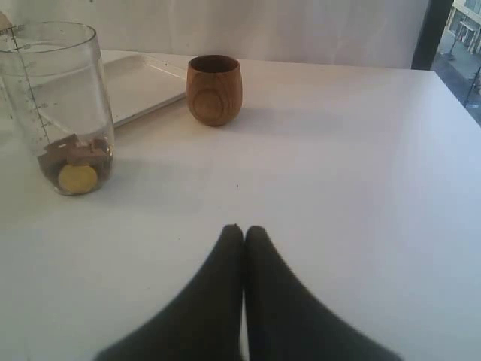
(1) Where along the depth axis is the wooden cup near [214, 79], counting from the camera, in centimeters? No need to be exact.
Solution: About 46 centimeters from the camera.
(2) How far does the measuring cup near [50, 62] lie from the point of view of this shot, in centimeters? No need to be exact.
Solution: Looks like 29 centimeters.
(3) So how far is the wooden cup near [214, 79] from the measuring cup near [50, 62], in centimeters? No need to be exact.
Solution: The distance is about 20 centimeters.
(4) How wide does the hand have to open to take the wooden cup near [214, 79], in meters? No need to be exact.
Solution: I'd estimate 0.07 meters.
